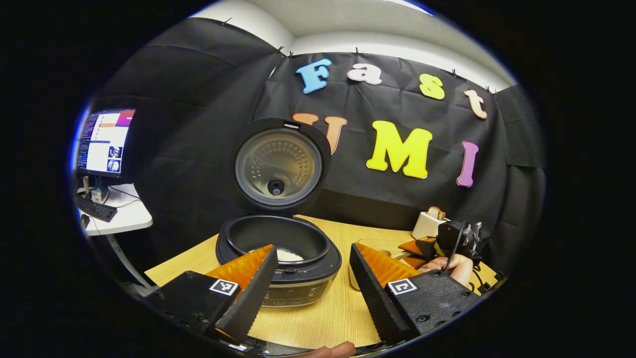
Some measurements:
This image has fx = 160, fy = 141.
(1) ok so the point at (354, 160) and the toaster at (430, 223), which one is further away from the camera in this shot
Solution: the point at (354, 160)
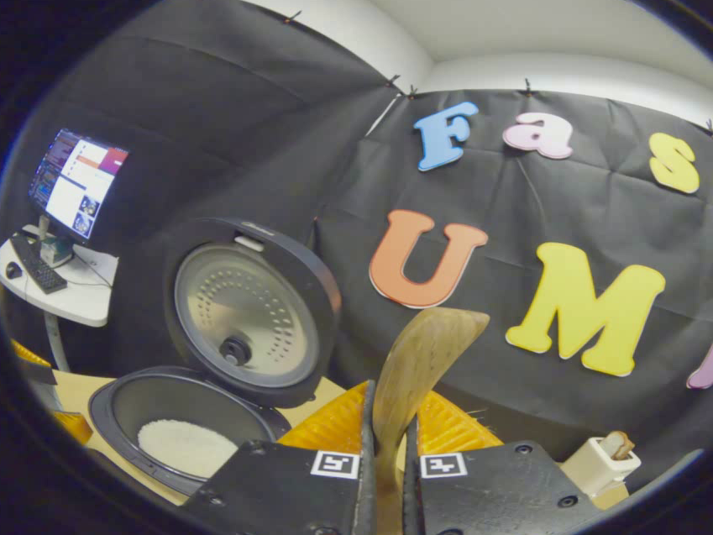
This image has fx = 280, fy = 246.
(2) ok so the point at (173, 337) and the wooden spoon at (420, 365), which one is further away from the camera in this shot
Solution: the point at (173, 337)
